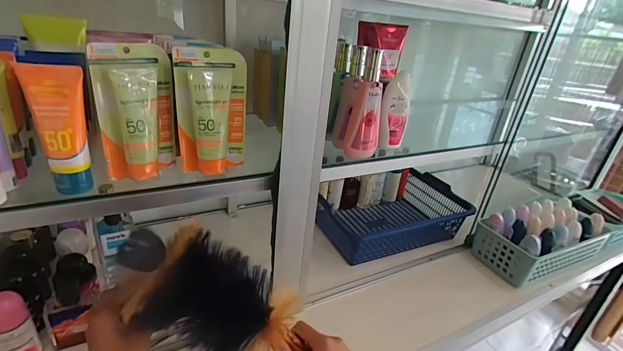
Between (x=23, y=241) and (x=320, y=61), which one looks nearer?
(x=320, y=61)

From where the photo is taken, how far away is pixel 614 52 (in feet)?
4.42

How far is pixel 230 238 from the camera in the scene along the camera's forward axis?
77.2 centimetres

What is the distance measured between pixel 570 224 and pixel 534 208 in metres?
0.07

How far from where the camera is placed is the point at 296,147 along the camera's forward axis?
0.41 m

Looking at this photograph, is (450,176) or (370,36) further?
(450,176)

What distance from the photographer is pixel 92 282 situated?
48.1 cm

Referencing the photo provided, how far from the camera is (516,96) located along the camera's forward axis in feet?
3.64

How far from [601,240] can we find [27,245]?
112.2 centimetres

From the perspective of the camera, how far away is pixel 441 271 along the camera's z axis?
70.2 cm

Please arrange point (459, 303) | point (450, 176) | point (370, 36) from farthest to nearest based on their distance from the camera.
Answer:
point (450, 176), point (459, 303), point (370, 36)

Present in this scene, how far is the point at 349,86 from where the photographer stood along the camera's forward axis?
50.4cm

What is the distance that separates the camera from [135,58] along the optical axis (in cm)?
33.5

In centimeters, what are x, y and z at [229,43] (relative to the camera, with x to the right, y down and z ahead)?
(-15.5, -25.0, 61.9)

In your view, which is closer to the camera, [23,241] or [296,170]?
[296,170]

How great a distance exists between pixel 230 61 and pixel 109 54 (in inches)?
4.64

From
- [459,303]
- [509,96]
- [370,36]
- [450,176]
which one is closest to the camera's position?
[370,36]

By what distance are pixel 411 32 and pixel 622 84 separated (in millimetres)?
1362

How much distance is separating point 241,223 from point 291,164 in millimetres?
409

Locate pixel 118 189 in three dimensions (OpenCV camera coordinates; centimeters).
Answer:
(-32.3, 2.4, 54.7)

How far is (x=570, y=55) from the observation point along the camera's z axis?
5.702 ft

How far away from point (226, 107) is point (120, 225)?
12.05 inches

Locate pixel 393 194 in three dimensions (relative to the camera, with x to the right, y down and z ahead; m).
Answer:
(0.220, 0.050, 0.872)
